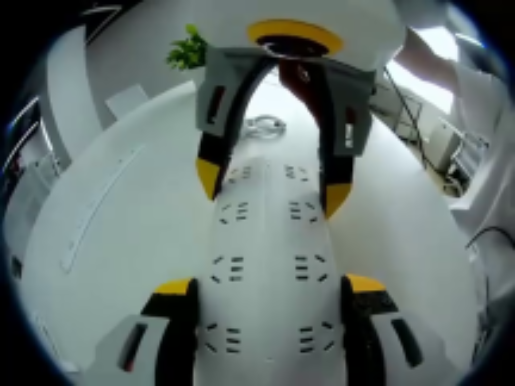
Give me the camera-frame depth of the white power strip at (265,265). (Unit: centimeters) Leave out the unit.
9.5
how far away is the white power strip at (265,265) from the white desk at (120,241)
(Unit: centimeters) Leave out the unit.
16.9
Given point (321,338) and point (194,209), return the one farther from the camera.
point (194,209)
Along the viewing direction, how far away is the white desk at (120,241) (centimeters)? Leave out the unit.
13.7
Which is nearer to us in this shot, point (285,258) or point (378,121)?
point (285,258)
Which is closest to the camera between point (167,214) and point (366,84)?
point (366,84)
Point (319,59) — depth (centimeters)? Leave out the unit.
6.4
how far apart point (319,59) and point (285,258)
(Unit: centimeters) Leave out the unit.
11.7
